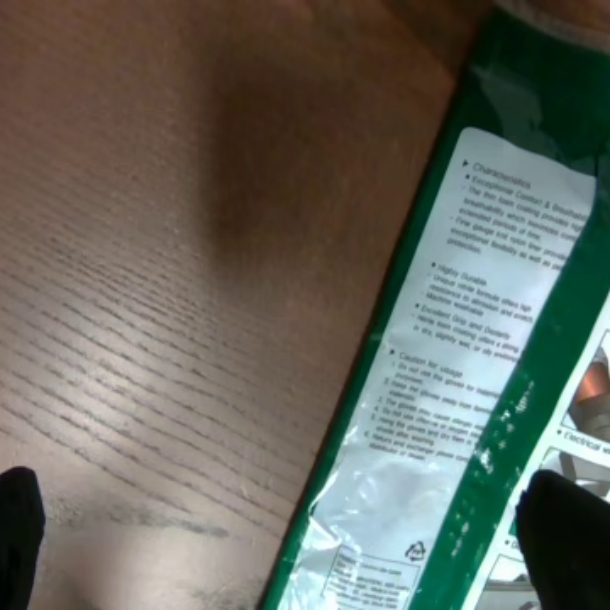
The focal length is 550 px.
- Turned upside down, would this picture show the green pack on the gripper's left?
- yes
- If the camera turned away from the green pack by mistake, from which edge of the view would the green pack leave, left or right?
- right
